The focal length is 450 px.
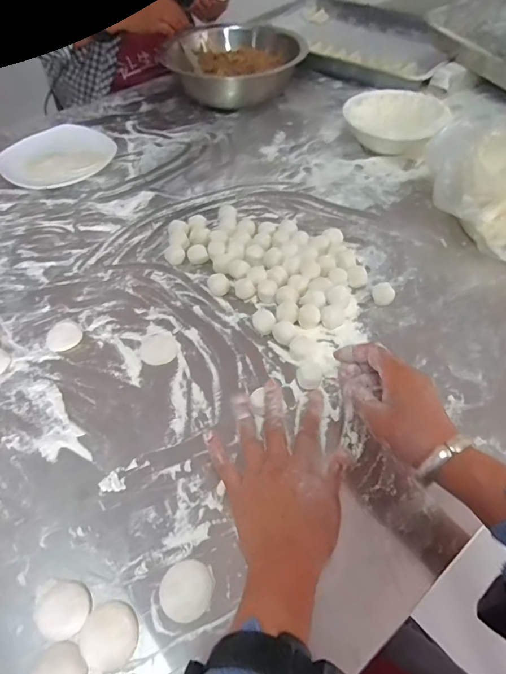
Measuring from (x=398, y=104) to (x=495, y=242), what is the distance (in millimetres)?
337

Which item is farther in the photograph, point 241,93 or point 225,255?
point 241,93

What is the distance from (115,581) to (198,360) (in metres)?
0.23

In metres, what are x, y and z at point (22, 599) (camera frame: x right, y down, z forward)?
(-0.183, 0.208, 0.355)

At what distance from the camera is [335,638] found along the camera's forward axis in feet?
1.08

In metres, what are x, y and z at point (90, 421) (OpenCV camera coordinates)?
(-0.165, 0.086, 0.455)

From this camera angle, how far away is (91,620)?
0.34m

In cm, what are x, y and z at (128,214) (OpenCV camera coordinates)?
(-18.6, -18.4, 66.9)

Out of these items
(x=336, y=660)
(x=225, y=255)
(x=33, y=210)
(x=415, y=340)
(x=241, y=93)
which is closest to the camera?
(x=336, y=660)

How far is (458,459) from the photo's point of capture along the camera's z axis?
0.33m

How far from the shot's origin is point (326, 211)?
66.0 cm

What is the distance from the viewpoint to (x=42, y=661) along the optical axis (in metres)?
0.32

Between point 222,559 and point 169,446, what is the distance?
115 millimetres

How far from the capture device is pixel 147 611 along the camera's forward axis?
350 millimetres

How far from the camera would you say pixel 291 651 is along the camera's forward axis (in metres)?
0.27

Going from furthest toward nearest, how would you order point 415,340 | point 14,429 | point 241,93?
point 241,93 > point 415,340 > point 14,429

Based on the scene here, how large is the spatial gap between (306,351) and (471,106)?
2.290 feet

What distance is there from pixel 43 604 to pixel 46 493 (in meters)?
0.09

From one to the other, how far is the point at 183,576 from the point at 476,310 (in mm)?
436

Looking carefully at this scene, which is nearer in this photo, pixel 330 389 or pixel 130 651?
pixel 130 651

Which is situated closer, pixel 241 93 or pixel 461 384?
pixel 461 384

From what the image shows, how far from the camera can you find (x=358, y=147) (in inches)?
30.27

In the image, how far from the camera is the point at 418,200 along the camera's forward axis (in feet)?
2.21
